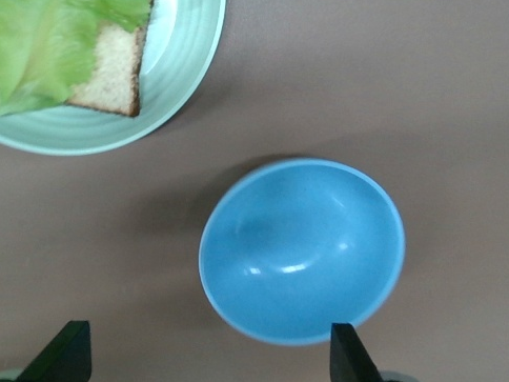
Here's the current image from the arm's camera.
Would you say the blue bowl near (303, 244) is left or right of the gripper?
right
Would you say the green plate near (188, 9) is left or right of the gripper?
left
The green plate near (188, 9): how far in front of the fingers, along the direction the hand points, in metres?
0.101
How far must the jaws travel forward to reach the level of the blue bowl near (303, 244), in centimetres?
14.1
